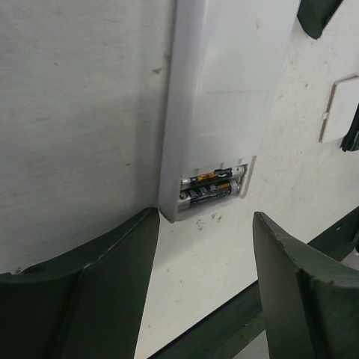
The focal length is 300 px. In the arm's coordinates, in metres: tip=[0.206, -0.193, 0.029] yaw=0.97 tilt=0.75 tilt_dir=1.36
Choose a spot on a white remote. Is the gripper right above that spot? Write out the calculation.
White remote: pixel (215, 98)
Spot straight below the gripper: (202, 214)
Offset right in the picture ≈ 0.006 m
Offset up in the picture ≈ 0.060 m
Picture right, in the arm's axes = (cos(yaw), sin(yaw)) = (cos(0.97), sin(0.97)) = (0.565, 0.825)
Picture up, in the arm's axes = (-sin(yaw), cos(yaw)) = (-0.825, 0.565)
Move = offset right × picture right + offset up × picture up = 0.006 × (0.565, 0.825) + 0.060 × (-0.825, 0.565) = (-0.046, 0.039) m
Target = tip + move = (0.206, -0.193) + (-0.046, 0.039) = (0.160, -0.154) m
Length of the move = √((-0.046)² + 0.039²) = 0.060 m
Lined up (within 0.02 m)? 0.060 ≥ 0.02, so no
